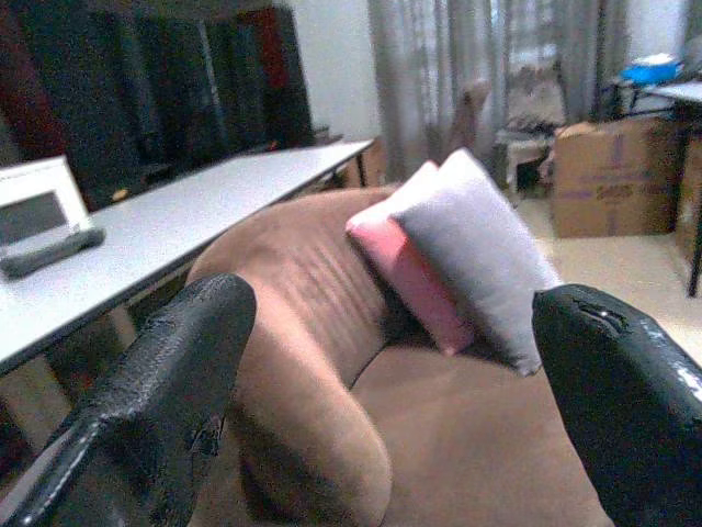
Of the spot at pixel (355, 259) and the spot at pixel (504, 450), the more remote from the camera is the spot at pixel (355, 259).
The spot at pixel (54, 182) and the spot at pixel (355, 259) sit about 95 centimetres from each other.
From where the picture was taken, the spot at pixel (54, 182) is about 130 centimetres away.
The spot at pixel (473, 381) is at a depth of 83 centimetres.
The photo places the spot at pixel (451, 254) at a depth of 80 centimetres.
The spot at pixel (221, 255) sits 82 centimetres from the camera.
